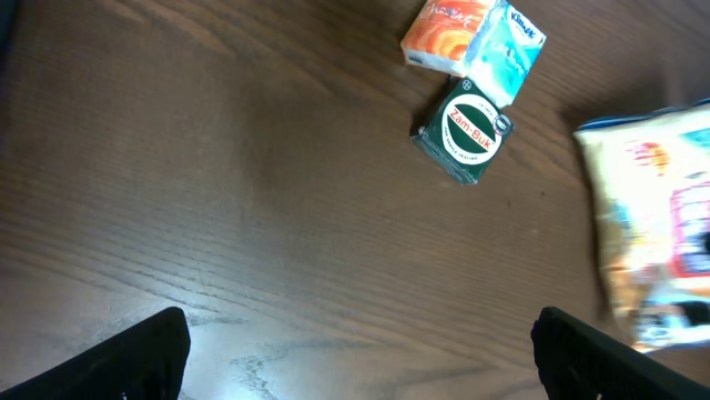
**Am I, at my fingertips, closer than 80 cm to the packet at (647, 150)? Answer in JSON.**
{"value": true}

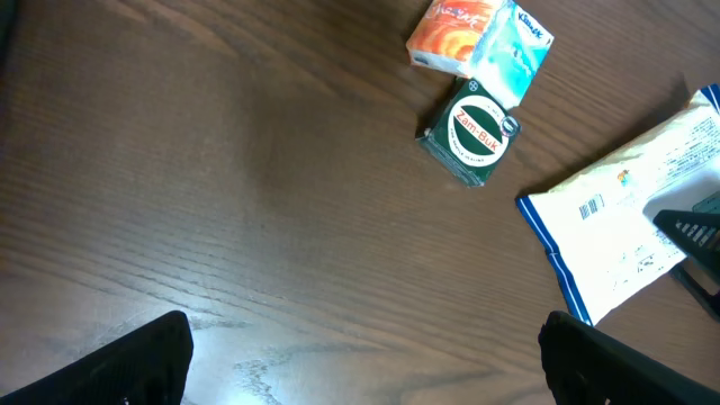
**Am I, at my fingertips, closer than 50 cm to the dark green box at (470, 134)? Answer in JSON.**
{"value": true}

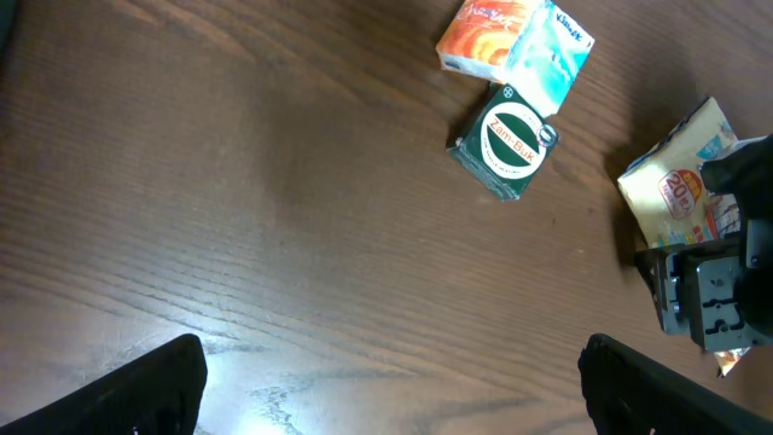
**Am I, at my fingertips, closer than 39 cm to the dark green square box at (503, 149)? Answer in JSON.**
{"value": true}

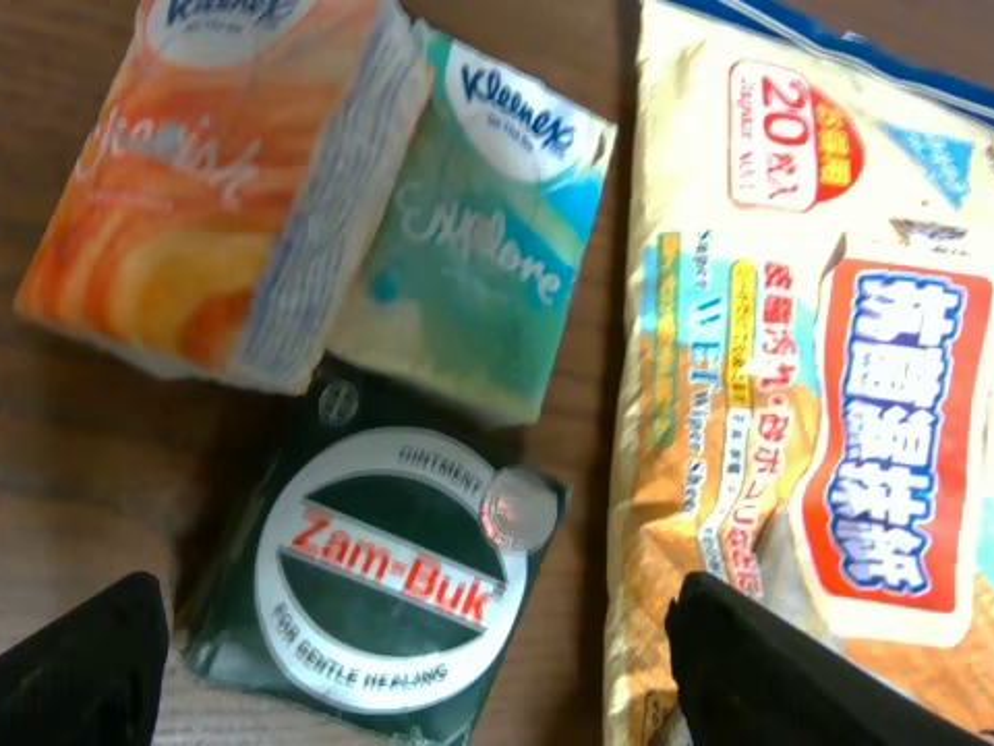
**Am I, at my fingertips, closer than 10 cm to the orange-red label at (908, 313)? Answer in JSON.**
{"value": false}

